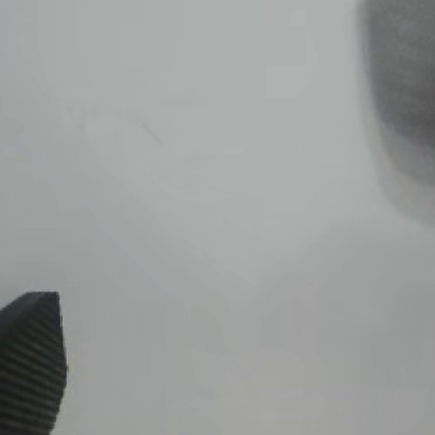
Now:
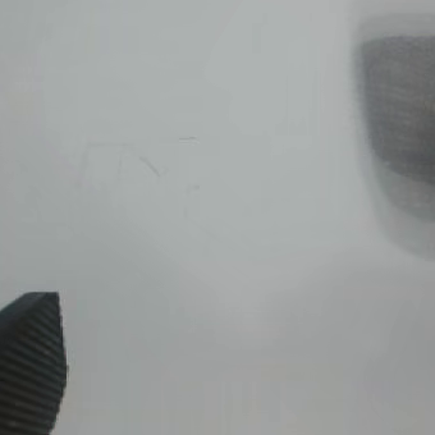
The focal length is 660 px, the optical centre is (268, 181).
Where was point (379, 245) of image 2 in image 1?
[382, 212]
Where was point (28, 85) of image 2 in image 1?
[17, 41]
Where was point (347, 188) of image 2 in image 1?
[350, 152]
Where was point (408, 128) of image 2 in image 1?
[415, 88]
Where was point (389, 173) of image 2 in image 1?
[394, 136]
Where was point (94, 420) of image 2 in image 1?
[91, 392]
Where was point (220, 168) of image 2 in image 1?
[219, 130]
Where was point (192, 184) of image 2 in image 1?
[190, 148]
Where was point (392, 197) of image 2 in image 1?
[396, 162]
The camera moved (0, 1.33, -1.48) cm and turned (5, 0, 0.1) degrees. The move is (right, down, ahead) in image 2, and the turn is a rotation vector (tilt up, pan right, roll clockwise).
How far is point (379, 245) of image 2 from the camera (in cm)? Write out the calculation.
Match in image 1: (382, 212)
Lens distortion: small
With the camera's turn undone = (382, 212) rotated by (-5, 0, -0.1) degrees = (383, 270)
Shift in y = 270 - 245 = 25 px
Pixels from centre = 270 - 181 = 89 px
Depth = (focal length * move down - pixels from centre * move ahead) / shift = (660 * 1.33 - 89 * (-1.48)) / 25 = (877.8 - (-131.72)) / 25 = 1009.52 / 25 = 40.4 cm
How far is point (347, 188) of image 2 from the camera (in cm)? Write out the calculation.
Match in image 1: (350, 152)
Lens distortion: small
With the camera's turn undone = (350, 152) rotated by (-5, 0, -0.1) degrees = (350, 209)
Shift in y = 209 - 188 = 21 px
Pixels from centre = 209 - 181 = 28 px
Depth = (focal length * move down - pixels from centre * move ahead) / shift = (660 * 1.33 - 28 * (-1.48)) / 21 = (877.8 - (-41.44)) / 21 = 919.24 / 21 = 43.8 cm
